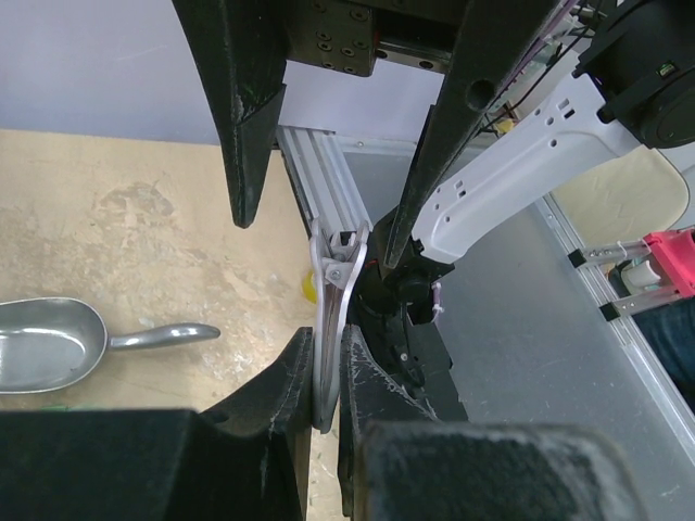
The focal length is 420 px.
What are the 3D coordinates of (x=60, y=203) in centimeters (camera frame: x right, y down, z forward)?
(-30.9, -6.4, 44.0)

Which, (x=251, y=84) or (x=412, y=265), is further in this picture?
(x=412, y=265)

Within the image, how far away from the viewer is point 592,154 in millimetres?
316

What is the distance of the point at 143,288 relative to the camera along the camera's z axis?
0.43m

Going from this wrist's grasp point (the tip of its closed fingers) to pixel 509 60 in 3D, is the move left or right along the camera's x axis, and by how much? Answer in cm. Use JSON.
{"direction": "right", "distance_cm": 5.1}

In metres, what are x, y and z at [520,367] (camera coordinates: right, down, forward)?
(0.241, 0.149, 0.605)

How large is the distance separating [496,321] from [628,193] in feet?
3.84

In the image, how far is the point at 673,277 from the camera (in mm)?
910

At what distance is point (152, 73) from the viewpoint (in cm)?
49.4

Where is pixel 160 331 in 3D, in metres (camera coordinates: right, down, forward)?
(-0.173, 0.060, 0.377)

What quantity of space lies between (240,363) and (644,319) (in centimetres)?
99.9

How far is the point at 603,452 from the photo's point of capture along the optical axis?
3.2 cm

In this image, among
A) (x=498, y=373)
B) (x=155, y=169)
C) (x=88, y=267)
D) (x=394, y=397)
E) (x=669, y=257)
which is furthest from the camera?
(x=669, y=257)

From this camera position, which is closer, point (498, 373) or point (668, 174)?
point (498, 373)

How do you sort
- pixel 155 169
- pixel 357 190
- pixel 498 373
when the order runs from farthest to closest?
pixel 357 190 > pixel 498 373 > pixel 155 169

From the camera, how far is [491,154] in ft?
1.21

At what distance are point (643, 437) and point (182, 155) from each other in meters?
0.79

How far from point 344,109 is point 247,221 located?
52.9 centimetres

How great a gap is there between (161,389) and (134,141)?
31.2cm

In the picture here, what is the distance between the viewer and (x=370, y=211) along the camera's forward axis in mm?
637

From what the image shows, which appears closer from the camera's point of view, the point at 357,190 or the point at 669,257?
the point at 357,190

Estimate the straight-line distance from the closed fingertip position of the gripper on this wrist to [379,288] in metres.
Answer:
0.35

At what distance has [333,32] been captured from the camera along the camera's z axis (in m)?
0.16

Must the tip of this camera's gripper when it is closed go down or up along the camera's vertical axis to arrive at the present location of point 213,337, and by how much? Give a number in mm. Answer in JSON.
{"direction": "down", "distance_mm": 44}

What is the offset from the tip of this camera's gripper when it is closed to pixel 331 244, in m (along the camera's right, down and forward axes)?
(-0.002, -0.034, 0.047)

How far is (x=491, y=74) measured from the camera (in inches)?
4.73

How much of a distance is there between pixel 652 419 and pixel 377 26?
2.553 feet
